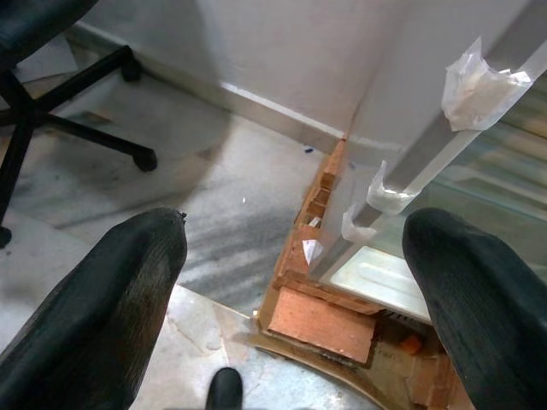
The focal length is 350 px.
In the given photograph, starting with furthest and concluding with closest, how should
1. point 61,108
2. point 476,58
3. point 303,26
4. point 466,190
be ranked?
point 61,108 > point 303,26 > point 466,190 > point 476,58

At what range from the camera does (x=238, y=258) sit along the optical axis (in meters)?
0.78

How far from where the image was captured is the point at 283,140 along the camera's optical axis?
926 millimetres

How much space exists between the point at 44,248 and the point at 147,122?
38.6 centimetres

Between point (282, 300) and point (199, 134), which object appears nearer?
point (282, 300)

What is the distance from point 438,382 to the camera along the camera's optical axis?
61.8 centimetres

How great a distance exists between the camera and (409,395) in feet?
2.18

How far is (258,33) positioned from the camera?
0.73 m

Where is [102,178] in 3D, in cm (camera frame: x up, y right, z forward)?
(6.3, -41.8, 84.4)

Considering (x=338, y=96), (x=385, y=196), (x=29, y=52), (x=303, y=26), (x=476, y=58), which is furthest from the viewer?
(x=338, y=96)

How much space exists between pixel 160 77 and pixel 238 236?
50.6 cm

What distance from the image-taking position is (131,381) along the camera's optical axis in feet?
0.23

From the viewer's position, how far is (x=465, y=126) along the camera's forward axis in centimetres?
19.6

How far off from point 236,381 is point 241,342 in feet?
0.24

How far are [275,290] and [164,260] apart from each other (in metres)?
0.66

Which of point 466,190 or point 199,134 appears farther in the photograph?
point 199,134

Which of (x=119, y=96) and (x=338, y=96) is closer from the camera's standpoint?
(x=338, y=96)

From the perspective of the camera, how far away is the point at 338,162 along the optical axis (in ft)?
2.29

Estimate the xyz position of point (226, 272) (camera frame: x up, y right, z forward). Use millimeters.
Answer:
(-149, -106, 768)

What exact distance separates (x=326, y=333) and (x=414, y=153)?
515 millimetres

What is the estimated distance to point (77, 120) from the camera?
89.2 cm

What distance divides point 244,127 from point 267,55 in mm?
217

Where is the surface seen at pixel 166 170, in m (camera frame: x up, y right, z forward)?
(0.085, -0.267, 0.858)
